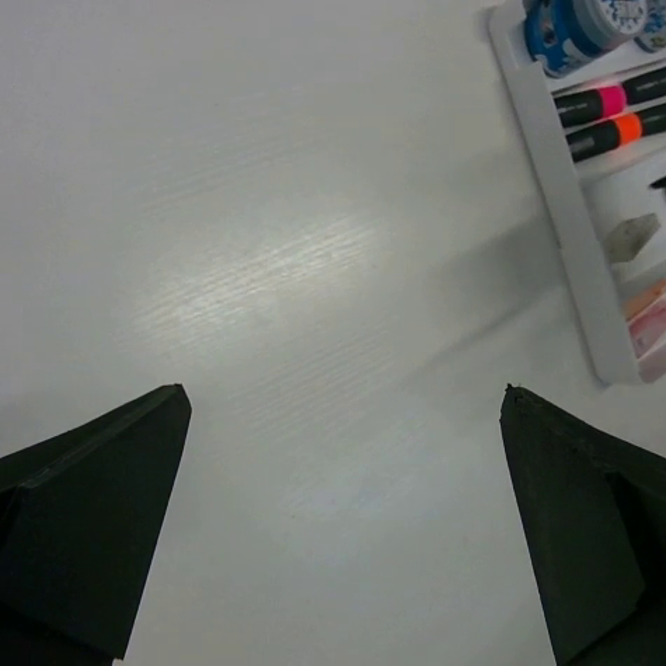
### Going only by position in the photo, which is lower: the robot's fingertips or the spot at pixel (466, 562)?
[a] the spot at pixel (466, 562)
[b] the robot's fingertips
a

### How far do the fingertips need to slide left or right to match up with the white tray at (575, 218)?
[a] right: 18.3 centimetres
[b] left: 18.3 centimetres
a

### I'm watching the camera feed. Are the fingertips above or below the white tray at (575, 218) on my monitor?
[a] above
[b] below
b

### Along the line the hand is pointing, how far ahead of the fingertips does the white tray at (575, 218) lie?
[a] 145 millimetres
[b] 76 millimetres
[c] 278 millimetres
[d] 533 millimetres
c

